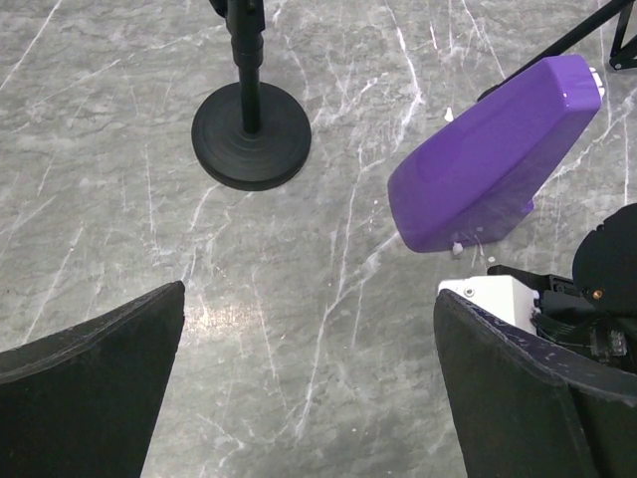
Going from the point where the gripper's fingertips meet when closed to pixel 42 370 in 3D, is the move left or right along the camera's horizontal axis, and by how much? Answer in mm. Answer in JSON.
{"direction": "left", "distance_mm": 44}

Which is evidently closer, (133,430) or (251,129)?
(133,430)

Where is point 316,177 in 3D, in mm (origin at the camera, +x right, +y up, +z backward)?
(-2, 60, -426)

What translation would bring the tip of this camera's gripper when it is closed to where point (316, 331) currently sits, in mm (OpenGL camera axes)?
(2, -63, -232)

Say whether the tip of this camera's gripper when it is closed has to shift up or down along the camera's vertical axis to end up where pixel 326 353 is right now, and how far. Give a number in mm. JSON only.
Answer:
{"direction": "down", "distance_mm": 82}

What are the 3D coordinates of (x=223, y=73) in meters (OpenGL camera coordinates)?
(-0.099, 0.172, -0.449)

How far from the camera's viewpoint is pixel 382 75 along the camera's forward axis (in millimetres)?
473

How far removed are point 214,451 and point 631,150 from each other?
54.0cm

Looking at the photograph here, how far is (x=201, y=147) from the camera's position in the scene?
405 millimetres

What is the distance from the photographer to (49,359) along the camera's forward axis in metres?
0.080

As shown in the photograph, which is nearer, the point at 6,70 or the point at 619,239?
the point at 619,239

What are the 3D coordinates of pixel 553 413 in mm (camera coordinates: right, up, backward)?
(40, -29, -71)

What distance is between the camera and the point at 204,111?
0.414 m

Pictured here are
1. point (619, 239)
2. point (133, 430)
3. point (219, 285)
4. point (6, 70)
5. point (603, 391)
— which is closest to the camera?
point (603, 391)

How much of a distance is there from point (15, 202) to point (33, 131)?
7.2 centimetres

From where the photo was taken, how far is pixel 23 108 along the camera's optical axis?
411 mm

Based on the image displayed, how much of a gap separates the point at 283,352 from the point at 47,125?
308 millimetres

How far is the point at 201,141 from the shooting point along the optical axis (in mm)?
406

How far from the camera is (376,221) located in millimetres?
420

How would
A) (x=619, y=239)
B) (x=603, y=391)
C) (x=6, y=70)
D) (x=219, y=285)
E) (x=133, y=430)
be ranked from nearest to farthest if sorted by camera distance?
(x=603, y=391) < (x=133, y=430) < (x=619, y=239) < (x=219, y=285) < (x=6, y=70)

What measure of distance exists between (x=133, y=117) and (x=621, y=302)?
1.378 ft

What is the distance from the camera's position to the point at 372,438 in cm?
36.0

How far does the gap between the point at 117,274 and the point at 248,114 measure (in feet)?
0.594

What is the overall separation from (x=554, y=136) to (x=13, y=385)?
0.942 ft

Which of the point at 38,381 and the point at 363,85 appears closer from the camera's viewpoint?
the point at 38,381

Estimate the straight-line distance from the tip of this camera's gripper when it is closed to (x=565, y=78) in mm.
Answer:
209

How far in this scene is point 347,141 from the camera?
44.2 cm
